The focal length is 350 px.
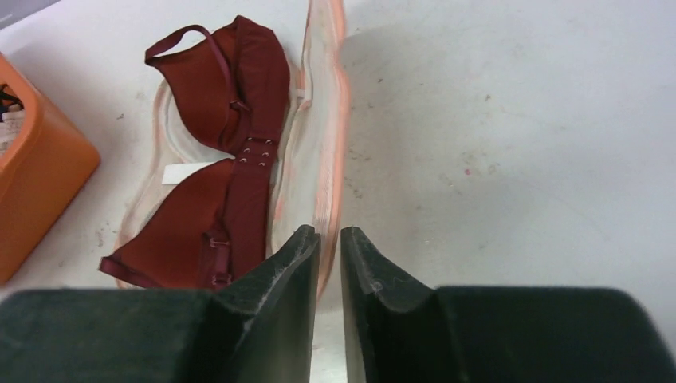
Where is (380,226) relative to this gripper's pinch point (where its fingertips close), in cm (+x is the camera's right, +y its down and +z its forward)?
(4.4, 1.4, 16.5)

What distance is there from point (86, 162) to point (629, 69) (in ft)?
1.863

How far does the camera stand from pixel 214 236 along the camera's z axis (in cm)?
31.2

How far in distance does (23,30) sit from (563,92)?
32.08 inches

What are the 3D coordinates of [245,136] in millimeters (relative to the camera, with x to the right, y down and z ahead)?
(-88, -54, 342)

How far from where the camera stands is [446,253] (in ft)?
0.956

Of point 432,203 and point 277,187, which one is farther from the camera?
point 277,187

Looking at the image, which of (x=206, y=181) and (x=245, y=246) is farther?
(x=206, y=181)

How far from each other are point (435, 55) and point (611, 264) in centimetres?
23.7

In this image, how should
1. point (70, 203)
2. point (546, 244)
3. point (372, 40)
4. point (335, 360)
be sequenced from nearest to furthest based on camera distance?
1. point (546, 244)
2. point (335, 360)
3. point (372, 40)
4. point (70, 203)

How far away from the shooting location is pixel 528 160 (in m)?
0.293

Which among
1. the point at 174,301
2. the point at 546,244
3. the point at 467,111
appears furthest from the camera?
the point at 467,111

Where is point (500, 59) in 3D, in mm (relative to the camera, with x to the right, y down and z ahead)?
(156, -125, 325)

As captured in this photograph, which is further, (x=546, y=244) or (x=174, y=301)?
(x=546, y=244)

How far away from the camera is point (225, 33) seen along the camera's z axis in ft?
1.212

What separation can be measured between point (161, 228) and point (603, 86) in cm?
41.5

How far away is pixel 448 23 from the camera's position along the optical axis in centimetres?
35.3

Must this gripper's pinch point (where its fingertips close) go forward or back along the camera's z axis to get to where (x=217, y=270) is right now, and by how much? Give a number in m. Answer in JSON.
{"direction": "forward", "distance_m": 0.150}

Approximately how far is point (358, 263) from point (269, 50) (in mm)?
316

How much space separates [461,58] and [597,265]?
0.707 feet

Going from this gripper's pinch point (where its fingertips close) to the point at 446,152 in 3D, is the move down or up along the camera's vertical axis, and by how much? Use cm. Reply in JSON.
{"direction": "up", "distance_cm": 5.3}

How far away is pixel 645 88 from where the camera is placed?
28.2cm

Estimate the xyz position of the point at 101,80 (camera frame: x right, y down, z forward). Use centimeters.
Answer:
(-33.4, -15.7, 48.9)

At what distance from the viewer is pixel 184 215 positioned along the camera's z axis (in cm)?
33.1

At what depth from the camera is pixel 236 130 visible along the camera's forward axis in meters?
0.346

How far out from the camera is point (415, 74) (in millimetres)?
347

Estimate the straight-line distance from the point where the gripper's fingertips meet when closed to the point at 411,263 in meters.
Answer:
0.169
